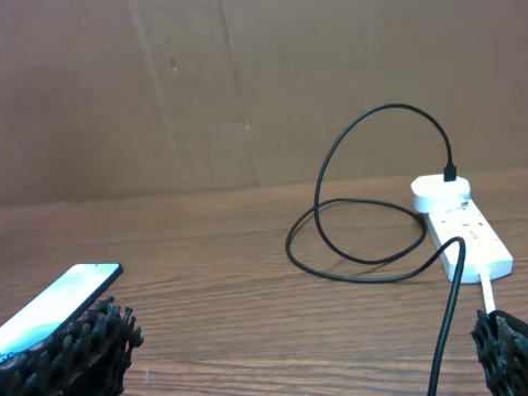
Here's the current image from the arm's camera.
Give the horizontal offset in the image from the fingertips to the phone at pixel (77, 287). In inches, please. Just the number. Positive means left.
11.2

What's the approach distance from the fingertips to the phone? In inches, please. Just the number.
10.6

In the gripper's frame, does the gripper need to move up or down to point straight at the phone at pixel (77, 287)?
down

